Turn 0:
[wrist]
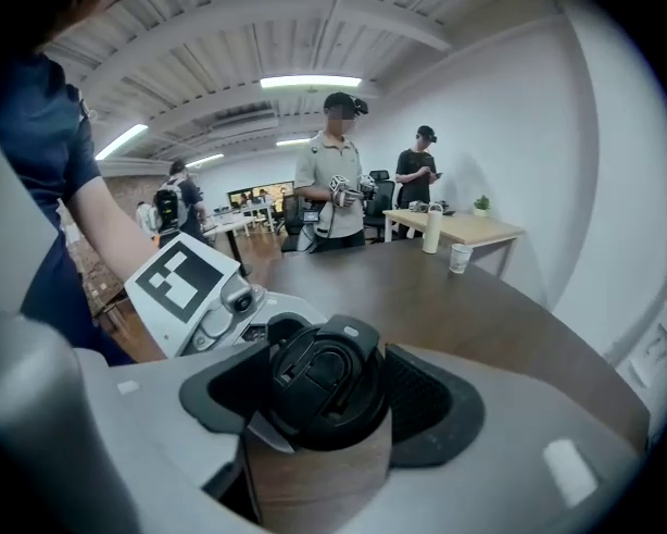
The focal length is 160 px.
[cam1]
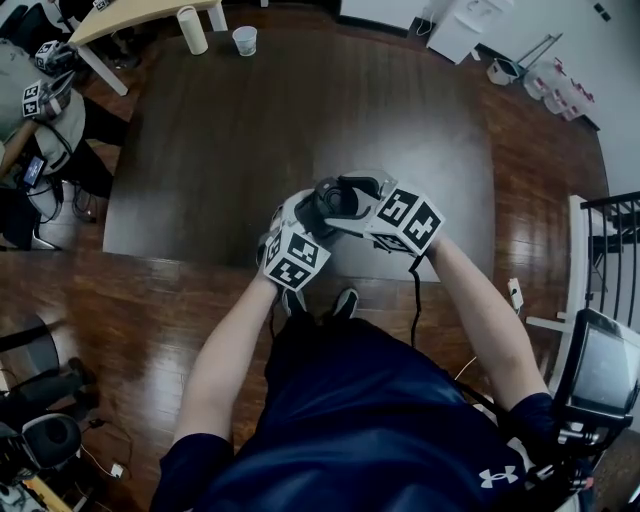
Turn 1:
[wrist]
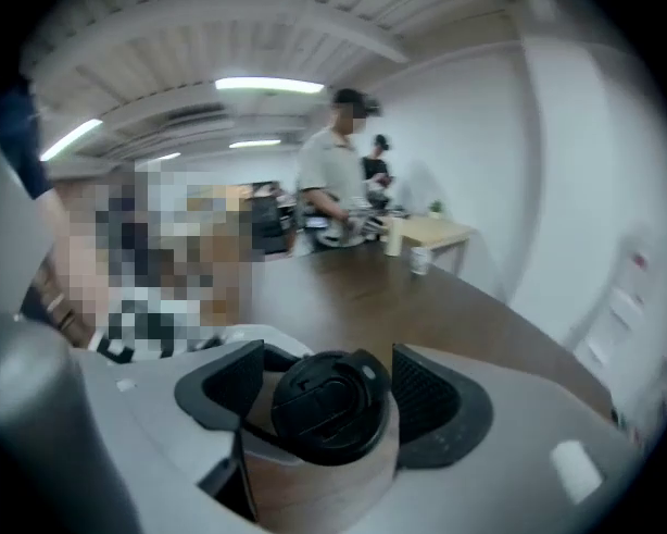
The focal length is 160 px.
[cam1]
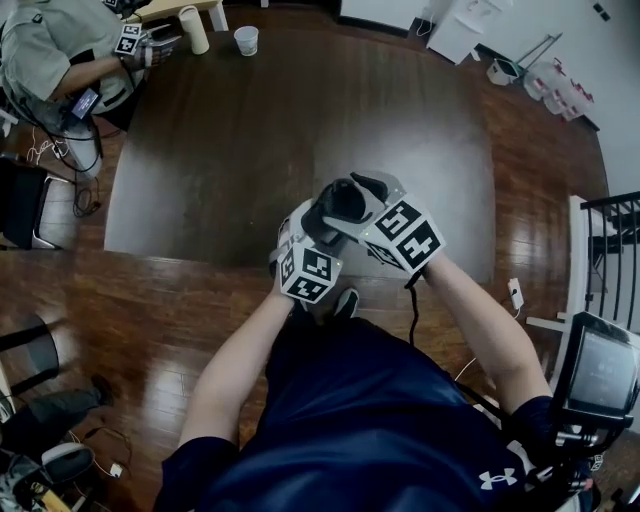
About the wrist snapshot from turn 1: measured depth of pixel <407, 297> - 0.5 m
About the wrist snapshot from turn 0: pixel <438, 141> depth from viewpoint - 1.5 m
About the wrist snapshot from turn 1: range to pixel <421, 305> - 0.4 m
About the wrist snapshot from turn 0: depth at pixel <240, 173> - 4.2 m
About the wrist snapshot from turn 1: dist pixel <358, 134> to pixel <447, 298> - 2.8 m
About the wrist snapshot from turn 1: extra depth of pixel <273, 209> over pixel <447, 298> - 1.6 m
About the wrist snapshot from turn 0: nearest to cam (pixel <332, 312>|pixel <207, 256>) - Pixel <207, 256>
